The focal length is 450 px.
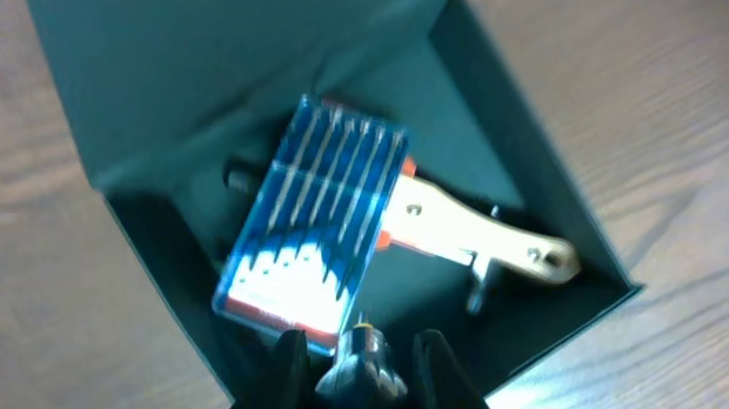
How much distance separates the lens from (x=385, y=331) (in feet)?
0.953

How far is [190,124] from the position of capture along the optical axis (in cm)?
20.8

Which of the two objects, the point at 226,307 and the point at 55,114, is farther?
the point at 55,114

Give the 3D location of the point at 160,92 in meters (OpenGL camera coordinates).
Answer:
(-0.099, 0.054, -0.215)

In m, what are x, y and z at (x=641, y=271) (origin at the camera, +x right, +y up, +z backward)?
(0.191, -0.047, -0.306)

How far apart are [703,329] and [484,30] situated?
26.6 centimetres

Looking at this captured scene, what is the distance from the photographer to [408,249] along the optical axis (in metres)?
0.291

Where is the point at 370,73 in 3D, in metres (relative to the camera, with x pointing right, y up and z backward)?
(0.004, 0.085, -0.288)

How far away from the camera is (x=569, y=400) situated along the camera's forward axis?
0.303 meters

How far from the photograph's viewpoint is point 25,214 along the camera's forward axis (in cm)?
27.7

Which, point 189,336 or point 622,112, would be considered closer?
point 189,336

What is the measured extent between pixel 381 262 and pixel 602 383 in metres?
0.176

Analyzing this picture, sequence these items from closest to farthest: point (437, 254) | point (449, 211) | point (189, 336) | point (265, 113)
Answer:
1. point (189, 336)
2. point (265, 113)
3. point (449, 211)
4. point (437, 254)

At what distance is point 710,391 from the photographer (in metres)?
0.311

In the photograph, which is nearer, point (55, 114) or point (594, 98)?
point (55, 114)

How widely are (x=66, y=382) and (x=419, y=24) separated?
0.998ft

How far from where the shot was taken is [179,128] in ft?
0.683

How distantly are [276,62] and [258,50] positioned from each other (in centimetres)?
1.3

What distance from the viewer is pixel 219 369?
0.696 feet

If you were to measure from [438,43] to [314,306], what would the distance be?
0.175 metres

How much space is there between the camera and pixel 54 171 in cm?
27.8

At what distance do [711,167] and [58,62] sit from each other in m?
0.411

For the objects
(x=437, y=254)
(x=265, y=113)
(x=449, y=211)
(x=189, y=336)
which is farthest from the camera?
(x=437, y=254)
